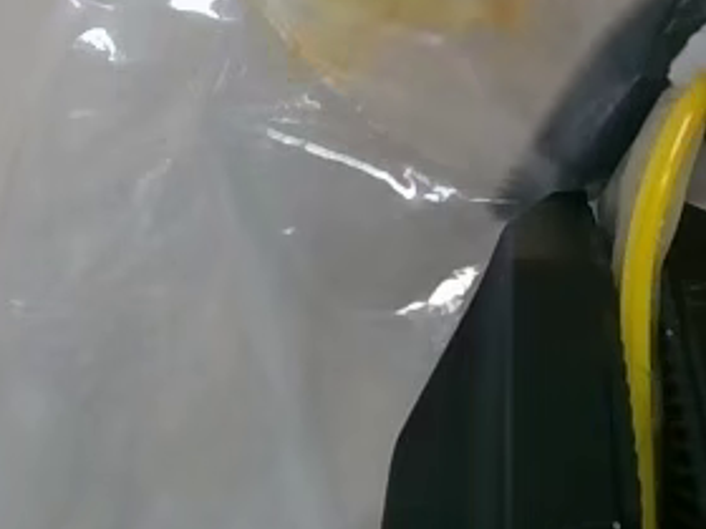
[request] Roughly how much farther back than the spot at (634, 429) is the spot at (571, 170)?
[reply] 1.4 inches.
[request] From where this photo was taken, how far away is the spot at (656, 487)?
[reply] 2.6 inches.
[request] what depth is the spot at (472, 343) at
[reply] 2.8 inches.
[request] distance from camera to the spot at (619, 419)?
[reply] 2.5 inches.
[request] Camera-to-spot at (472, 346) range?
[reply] 2.8 inches.
